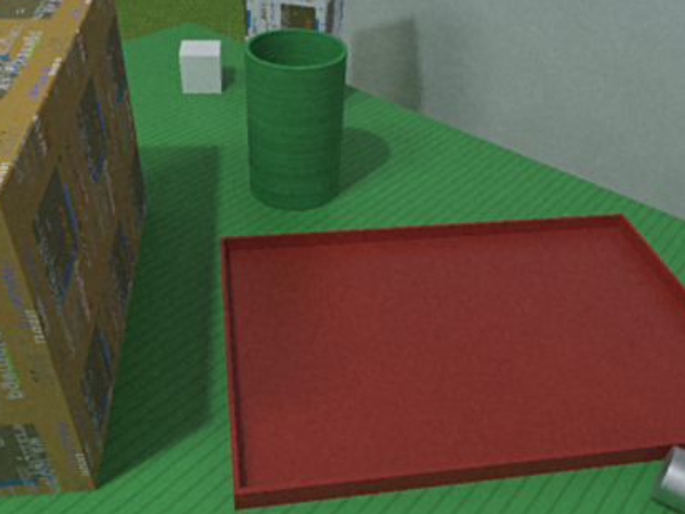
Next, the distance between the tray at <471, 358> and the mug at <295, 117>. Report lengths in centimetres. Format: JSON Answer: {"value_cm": 19.3}
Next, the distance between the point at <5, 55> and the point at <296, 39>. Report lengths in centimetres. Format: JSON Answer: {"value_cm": 23.4}
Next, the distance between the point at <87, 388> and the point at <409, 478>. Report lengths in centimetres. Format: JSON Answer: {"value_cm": 15.3}
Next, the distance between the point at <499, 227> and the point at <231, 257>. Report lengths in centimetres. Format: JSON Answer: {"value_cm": 18.7}
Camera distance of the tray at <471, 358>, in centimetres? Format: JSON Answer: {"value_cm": 38.0}
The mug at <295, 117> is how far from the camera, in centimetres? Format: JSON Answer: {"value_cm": 44.3}
